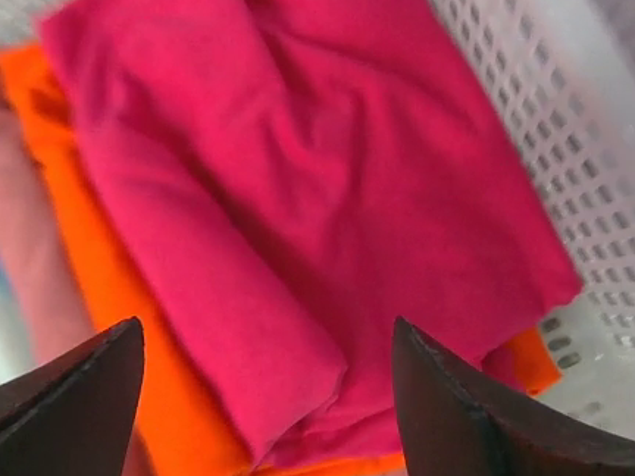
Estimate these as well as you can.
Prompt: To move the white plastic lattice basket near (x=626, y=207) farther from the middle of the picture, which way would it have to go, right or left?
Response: right

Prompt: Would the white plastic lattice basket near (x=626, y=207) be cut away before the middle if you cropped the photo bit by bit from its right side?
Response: yes

